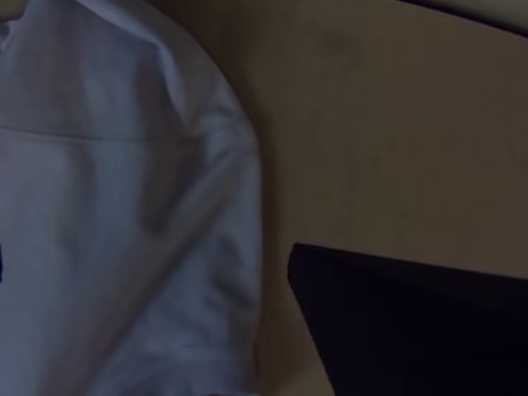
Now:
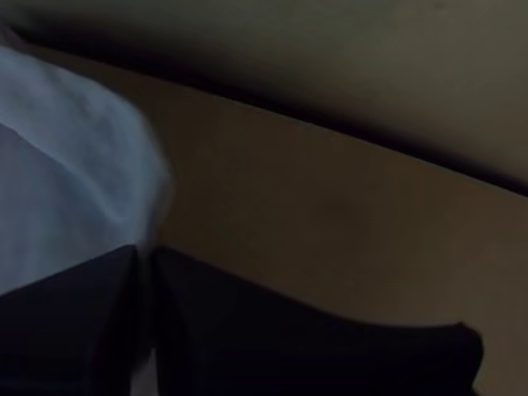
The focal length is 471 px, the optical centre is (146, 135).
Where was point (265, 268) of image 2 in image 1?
[288, 91]
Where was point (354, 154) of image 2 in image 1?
[350, 3]
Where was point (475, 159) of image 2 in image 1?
[463, 5]
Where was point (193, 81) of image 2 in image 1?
out of view
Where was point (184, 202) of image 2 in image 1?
[219, 48]
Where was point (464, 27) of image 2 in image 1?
out of view
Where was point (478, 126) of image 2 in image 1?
out of view
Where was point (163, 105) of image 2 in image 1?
out of view
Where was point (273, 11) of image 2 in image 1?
out of view
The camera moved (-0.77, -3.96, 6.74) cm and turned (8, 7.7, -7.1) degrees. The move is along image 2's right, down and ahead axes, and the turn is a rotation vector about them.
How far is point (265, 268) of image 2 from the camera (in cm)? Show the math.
Same point in image 1: (288, 91)
Lens distortion: too large to triangulate
Depth by eye ≈ 20.0 cm
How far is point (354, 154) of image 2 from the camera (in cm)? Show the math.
Same point in image 1: (350, 3)
Lens distortion: too large to triangulate
Depth by eye ≈ 22.1 cm
